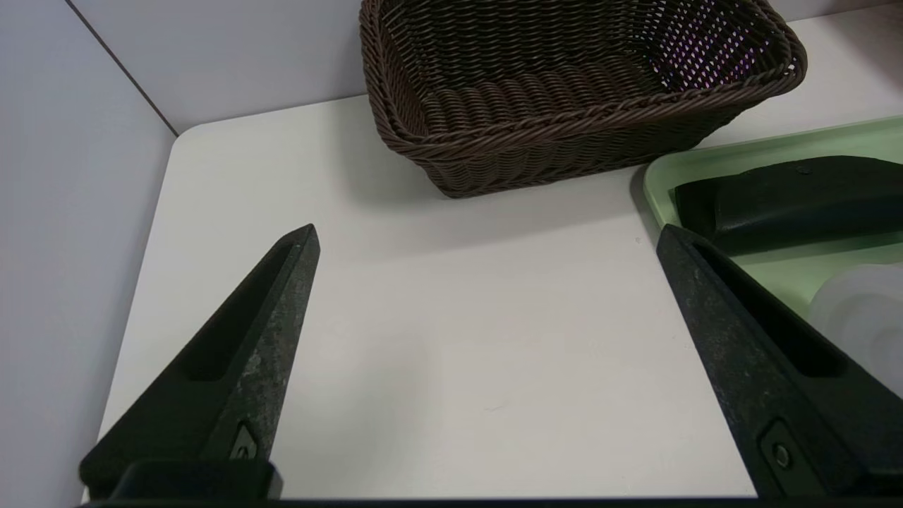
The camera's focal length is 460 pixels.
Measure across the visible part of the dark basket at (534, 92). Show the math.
Physical size ≈ 26.5 cm
Opposite edges: (370, 98), (764, 98)
Size in the image = 764 − 370 = 394 px
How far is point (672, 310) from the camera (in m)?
0.322
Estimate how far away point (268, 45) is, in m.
0.422
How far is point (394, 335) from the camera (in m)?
0.334
